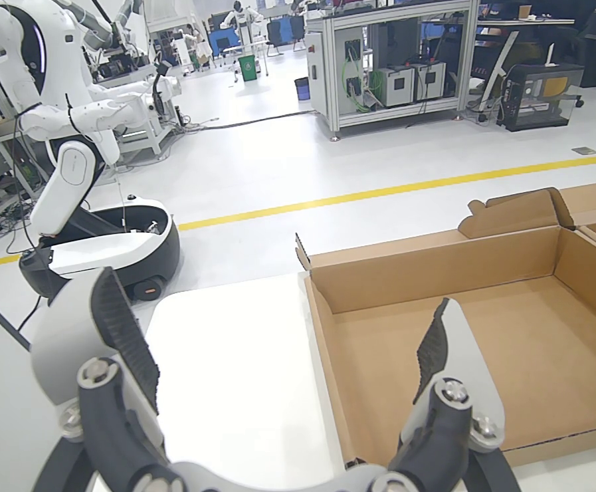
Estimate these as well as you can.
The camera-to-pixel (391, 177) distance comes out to 2.25 meters.
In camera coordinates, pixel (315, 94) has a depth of 3.15 meters.
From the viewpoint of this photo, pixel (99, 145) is 1.27 meters away.
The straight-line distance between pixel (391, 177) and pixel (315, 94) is 1.39 meters.
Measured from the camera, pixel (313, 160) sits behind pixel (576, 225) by 2.25 meters.
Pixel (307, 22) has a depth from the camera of 2.91 meters.
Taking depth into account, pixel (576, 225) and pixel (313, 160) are 2.35 meters apart.
